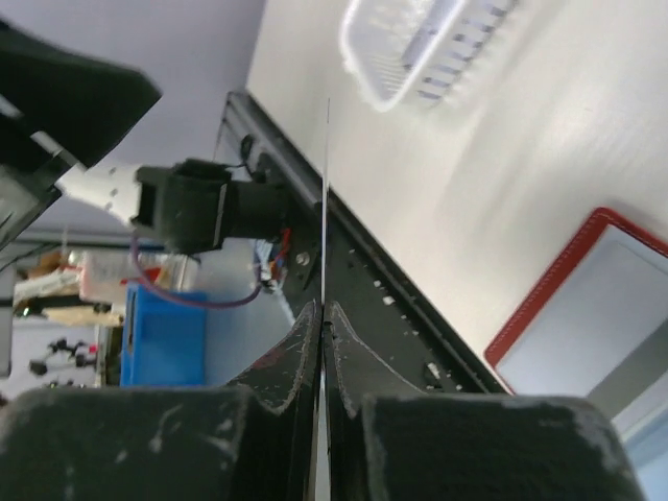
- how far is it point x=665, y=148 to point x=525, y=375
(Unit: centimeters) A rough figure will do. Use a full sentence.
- The distance separating point x=665, y=148 and point x=525, y=375 is roughly 12cm.
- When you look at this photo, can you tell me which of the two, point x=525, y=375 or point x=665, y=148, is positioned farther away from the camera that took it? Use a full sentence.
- Of the two, point x=525, y=375 and point x=665, y=148, the farther is point x=525, y=375.
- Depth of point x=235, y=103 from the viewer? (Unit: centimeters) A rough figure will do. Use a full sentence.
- Point x=235, y=103 appears at a camera distance of 64cm.
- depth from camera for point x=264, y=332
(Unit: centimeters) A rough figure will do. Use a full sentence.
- The camera's distance to point x=264, y=332 comes out to 50cm.
